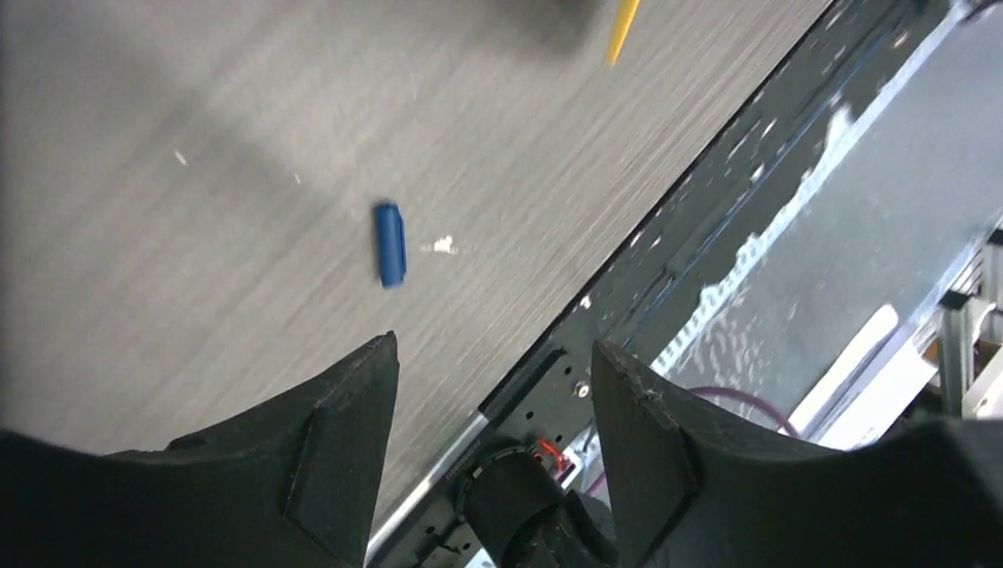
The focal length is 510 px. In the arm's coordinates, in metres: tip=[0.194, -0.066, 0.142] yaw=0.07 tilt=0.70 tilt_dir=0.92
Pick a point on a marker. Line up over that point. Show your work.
Marker: at (388, 213)
Spot straight below the gripper: (368, 239)
Offset right in the image ≈ 0.010 m
Offset up in the image ≈ 0.013 m
Image right, in the arm's axes = (cos(yaw), sin(yaw)) = (cos(0.07), sin(0.07)) = (0.998, 0.070)
Image up, in the arm's axes = (-sin(yaw), cos(yaw)) = (-0.070, 0.998)
Move = offset right × image right + offset up × image up = 0.010 × (0.998, 0.070) + 0.013 × (-0.070, 0.998) = (0.009, 0.014) m
New position = tip + move = (0.194, -0.066) + (0.009, 0.014) = (0.203, -0.052) m
Length of the move = √(0.009² + 0.014²) = 0.017 m
Lined up already (within 0.02 m)? 0.017 < 0.02, so yes
